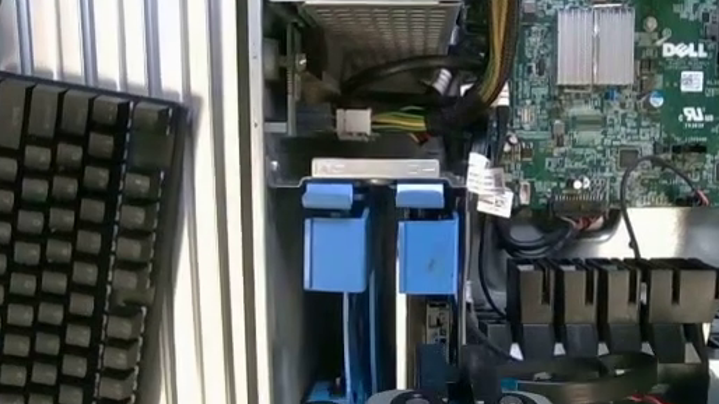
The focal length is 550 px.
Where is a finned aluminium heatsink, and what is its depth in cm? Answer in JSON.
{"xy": [596, 37], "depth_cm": 31.2}
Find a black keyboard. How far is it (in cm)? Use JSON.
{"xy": [73, 167], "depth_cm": 32.0}
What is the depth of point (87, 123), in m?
0.32
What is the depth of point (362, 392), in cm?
23.3
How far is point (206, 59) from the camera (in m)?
0.35
